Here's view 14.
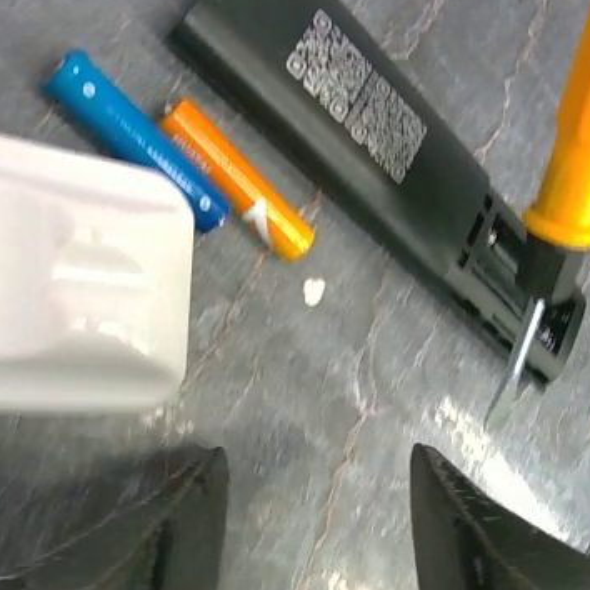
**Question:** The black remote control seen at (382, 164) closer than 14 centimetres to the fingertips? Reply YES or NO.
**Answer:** YES

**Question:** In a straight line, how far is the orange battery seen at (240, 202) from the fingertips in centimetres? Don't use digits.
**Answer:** Six centimetres

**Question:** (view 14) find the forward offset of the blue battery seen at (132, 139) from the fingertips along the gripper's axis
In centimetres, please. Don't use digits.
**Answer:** Four centimetres

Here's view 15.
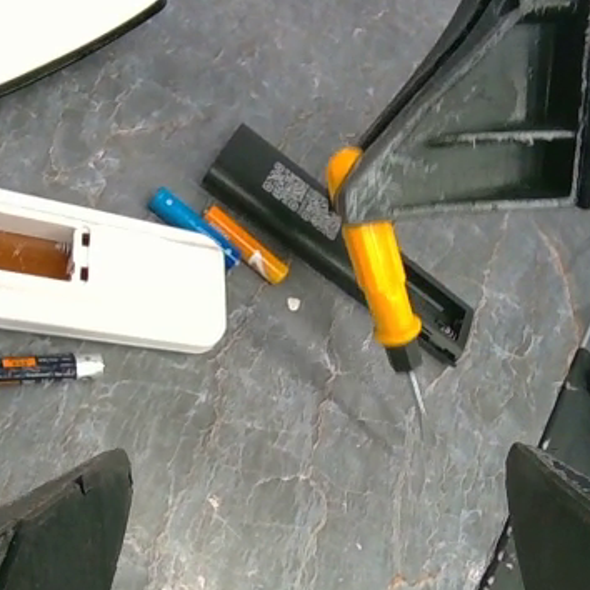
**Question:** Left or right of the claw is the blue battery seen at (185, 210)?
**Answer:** Left

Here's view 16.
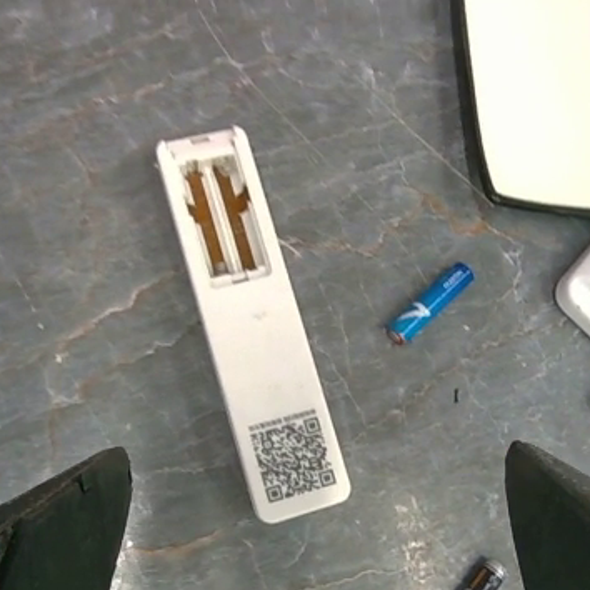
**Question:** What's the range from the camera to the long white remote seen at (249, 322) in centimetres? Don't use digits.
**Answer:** Twenty-four centimetres

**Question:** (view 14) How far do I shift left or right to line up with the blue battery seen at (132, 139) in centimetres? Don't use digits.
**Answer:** Four centimetres left

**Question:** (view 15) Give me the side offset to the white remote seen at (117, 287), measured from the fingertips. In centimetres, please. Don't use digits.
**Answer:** Seven centimetres left

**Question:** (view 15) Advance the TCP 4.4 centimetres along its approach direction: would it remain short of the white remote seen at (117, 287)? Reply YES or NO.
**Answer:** YES

